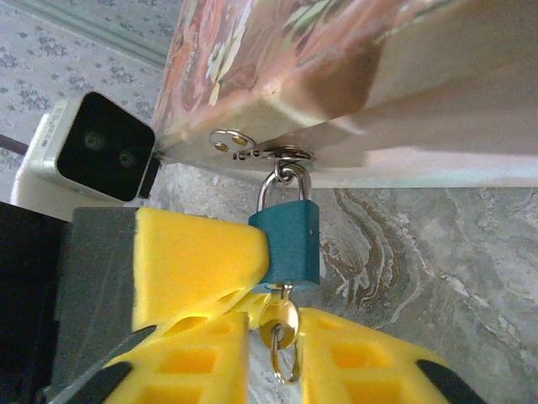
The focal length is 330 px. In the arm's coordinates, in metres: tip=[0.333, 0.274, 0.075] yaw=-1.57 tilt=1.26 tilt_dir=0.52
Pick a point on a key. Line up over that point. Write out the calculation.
Key: pixel (280, 322)
Where the gripper would land: (273, 326)
Gap right in the image ≈ 0.002 m
Gap up in the image ≈ 0.000 m
Image right, in the arm's axes = (cos(yaw), sin(yaw)) = (cos(-1.57), sin(-1.57)) = (0.001, -1.000)
Image up, in the arm's axes = (-sin(yaw), cos(yaw)) = (1.000, 0.001)
Move = gap right * image right + gap up * image up = 0.002 * (0.001, -1.000) + 0.000 * (1.000, 0.001) = (0.000, -0.002) m
Target = tip + move = (0.333, 0.274) + (0.000, -0.002) = (0.333, 0.272) m
Distance to move = sqrt(0.000^2 + (-0.002)^2) = 0.002 m
Lined up before the move (within 0.02 m)? 0.002 < 0.02, so yes
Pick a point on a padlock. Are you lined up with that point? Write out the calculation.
Padlock: pixel (288, 242)
Where the gripper would land: (273, 326)
Gap right in the image ≈ 0.012 m
Gap up in the image ≈ 0.021 m
Image right, in the arm's axes = (cos(yaw), sin(yaw)) = (cos(-1.57), sin(-1.57)) = (0.001, -1.000)
Image up, in the arm's axes = (-sin(yaw), cos(yaw)) = (1.000, 0.001)
Move = gap right * image right + gap up * image up = 0.012 * (0.001, -1.000) + 0.021 * (1.000, 0.001) = (0.021, -0.012) m
Target = tip + move = (0.333, 0.274) + (0.021, -0.012) = (0.354, 0.262) m
Distance to move = sqrt(0.021^2 + (-0.012)^2) = 0.024 m
Lined up (within 0.02 m)? 0.024 >= 0.02, so no
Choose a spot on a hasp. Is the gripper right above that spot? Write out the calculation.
Hasp: pixel (277, 153)
Where the gripper would land: (273, 326)
Gap right in the image ≈ 0.013 m
Gap up in the image ≈ 0.051 m
Image right, in the arm's axes = (cos(yaw), sin(yaw)) = (cos(-1.57), sin(-1.57)) = (0.001, -1.000)
Image up, in the arm's axes = (-sin(yaw), cos(yaw)) = (1.000, 0.001)
Move = gap right * image right + gap up * image up = 0.013 * (0.001, -1.000) + 0.051 * (1.000, 0.001) = (0.051, -0.013) m
Target = tip + move = (0.333, 0.274) + (0.051, -0.013) = (0.384, 0.261) m
Distance to move = sqrt(0.051^2 + (-0.013)^2) = 0.053 m
Lined up (within 0.02 m)? 0.053 >= 0.02, so no
